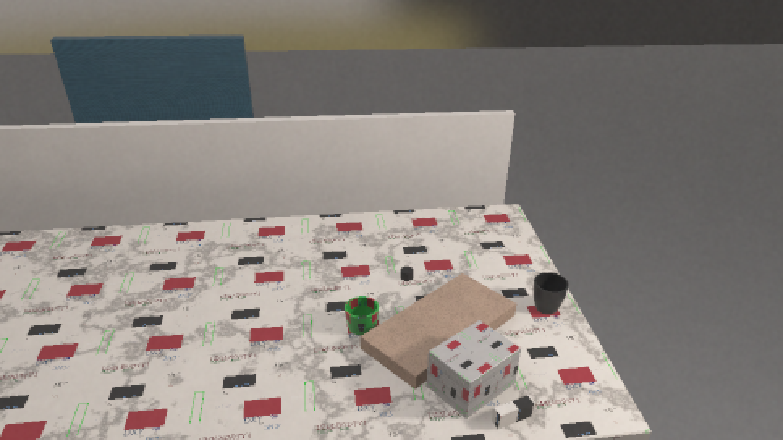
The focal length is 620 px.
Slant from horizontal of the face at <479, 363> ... 1°
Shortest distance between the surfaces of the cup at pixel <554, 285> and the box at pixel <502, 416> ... 20.3cm
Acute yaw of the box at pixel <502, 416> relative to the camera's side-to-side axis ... 24°
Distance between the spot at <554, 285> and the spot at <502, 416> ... 30.3cm
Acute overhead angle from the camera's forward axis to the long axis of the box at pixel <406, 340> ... 46°
